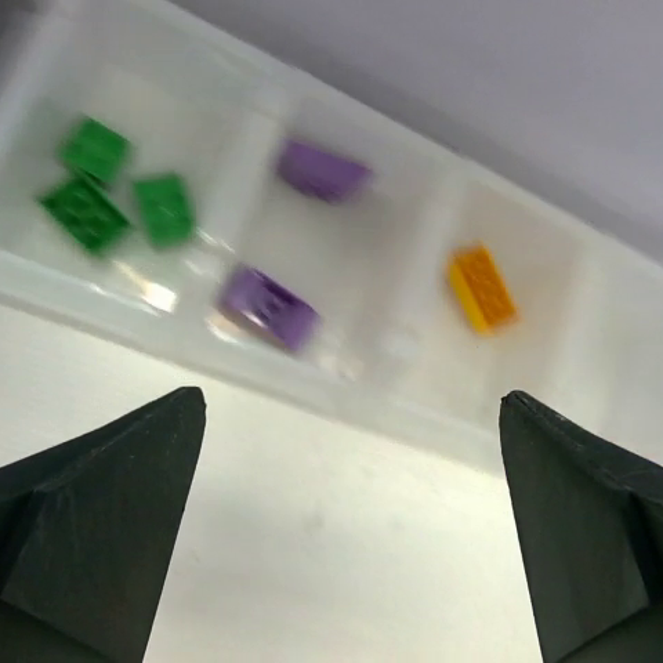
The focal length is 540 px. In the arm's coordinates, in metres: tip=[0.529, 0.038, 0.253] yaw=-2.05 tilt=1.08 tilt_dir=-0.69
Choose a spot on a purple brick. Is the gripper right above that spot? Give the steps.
Purple brick: at (260, 303)
Where the gripper would land: (233, 413)
Gap right in the picture ~ 0.011 m
Gap up in the picture ~ 0.071 m
Picture right, in the arm's axes = (cos(yaw), sin(yaw)) = (cos(-2.05), sin(-2.05)) = (-0.461, -0.887)
Picture up, in the arm's axes = (-sin(yaw), cos(yaw)) = (0.887, -0.461)
Move = gap right * picture right + gap up * picture up = 0.011 * (-0.461, -0.887) + 0.071 * (0.887, -0.461) = (0.058, -0.042) m
Goal = tip + move = (0.529, 0.038) + (0.058, -0.042) = (0.587, -0.004) m
Distance to move = sqrt(0.058**2 + (-0.042)**2) = 0.072 m
Lined up (within 0.02 m)? 0.072 >= 0.02, so no
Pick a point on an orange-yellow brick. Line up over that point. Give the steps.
Orange-yellow brick: at (473, 275)
Where the gripper would land: (233, 413)
Gap right in the picture ~ 0.168 m
Gap up in the picture ~ 0.104 m
Picture right, in the arm's axes = (cos(yaw), sin(yaw)) = (cos(-2.05), sin(-2.05)) = (-0.461, -0.887)
Picture up, in the arm's axes = (-sin(yaw), cos(yaw)) = (0.887, -0.461)
Move = gap right * picture right + gap up * picture up = 0.168 * (-0.461, -0.887) + 0.104 * (0.887, -0.461) = (0.015, -0.197) m
Goal = tip + move = (0.529, 0.038) + (0.015, -0.197) = (0.544, -0.159) m
Distance to move = sqrt(0.015**2 + (-0.197)**2) = 0.198 m
Already lined up (within 0.02 m)? 0.198 >= 0.02, so no
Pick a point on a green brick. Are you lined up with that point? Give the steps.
Green brick: at (162, 196)
Where the gripper would land: (233, 413)
Gap right in the picture ~ -0.053 m
Gap up in the picture ~ 0.137 m
Picture right, in the arm's axes = (cos(yaw), sin(yaw)) = (cos(-2.05), sin(-2.05)) = (-0.461, -0.887)
Picture up, in the arm's axes = (-sin(yaw), cos(yaw)) = (0.887, -0.461)
Move = gap right * picture right + gap up * picture up = -0.053 * (-0.461, -0.887) + 0.137 * (0.887, -0.461) = (0.146, -0.016) m
Goal = tip + move = (0.529, 0.038) + (0.146, -0.016) = (0.675, 0.022) m
Distance to move = sqrt(0.146**2 + (-0.016)**2) = 0.147 m
Lined up (within 0.02 m)? 0.147 >= 0.02, so no
